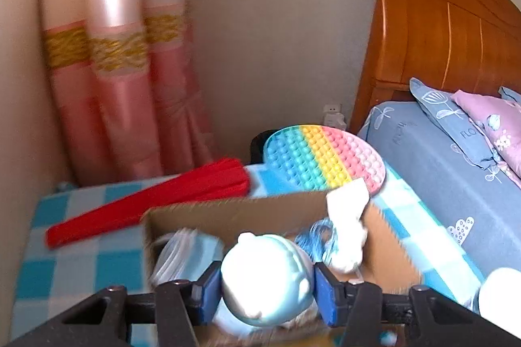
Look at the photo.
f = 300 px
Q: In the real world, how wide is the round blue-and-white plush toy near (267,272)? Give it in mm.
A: 43 millimeters
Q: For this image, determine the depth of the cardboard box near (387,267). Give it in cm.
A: 28.1 centimeters
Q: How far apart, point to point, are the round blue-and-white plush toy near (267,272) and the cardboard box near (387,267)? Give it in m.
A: 0.193 meters
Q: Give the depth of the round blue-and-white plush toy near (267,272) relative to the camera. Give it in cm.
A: 13.4 centimeters
